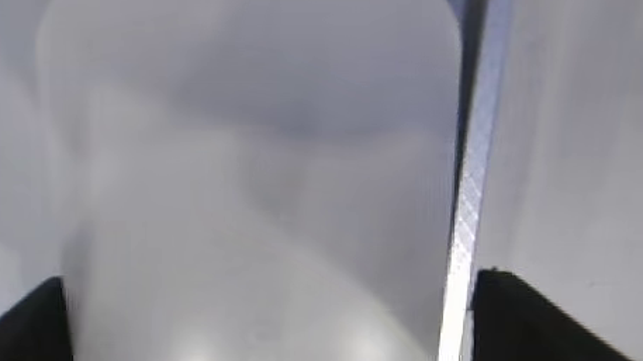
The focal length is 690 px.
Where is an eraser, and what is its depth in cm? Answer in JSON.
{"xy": [253, 226], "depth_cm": 10.8}
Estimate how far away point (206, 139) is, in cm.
10.4
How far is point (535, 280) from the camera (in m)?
0.155
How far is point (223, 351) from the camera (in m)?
0.115
